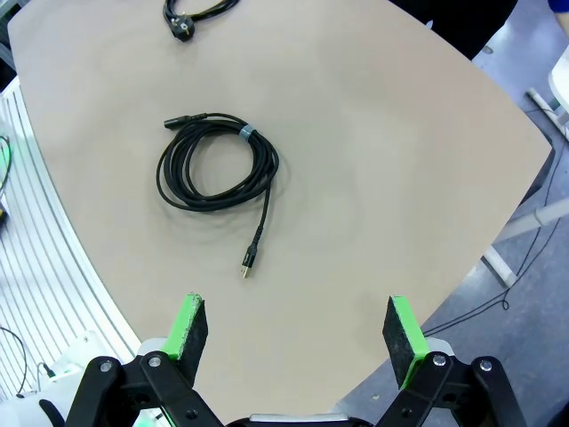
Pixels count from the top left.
In three-dimensional space, how far apart are point (x=307, y=247) and the slim connector at (x=250, y=256)?
=> ~6.3cm
Could you estimate how far the slim connector at (x=250, y=256) is from the camera?
=> ~33.9cm
When you look at this picture and think about how far things are from the camera, which would you say is nearer, point (x=515, y=80) or point (x=278, y=92)?
=> point (x=278, y=92)
Nearer to camera: point (x=110, y=240), or point (x=107, y=349)?
=> point (x=110, y=240)
Point (x=307, y=247) — depth?
=> ~35.0cm
